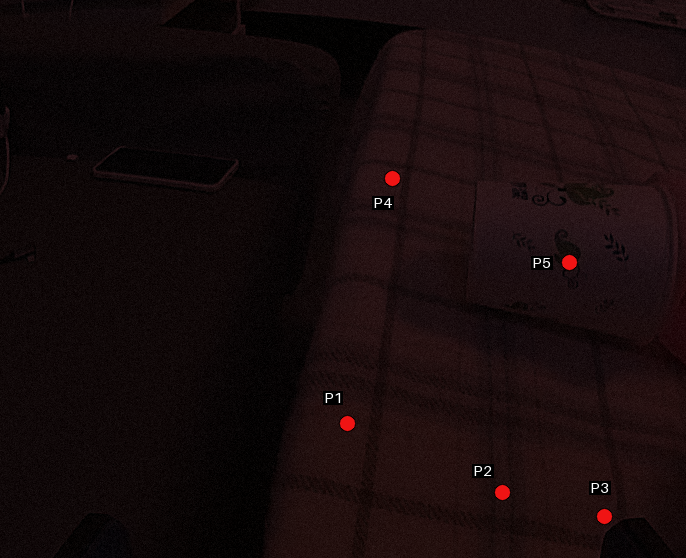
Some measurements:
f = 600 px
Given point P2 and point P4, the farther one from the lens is point P4.
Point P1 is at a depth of 21.1 centimetres.
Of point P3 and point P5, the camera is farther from point P5.
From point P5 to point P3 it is 9.6 centimetres.
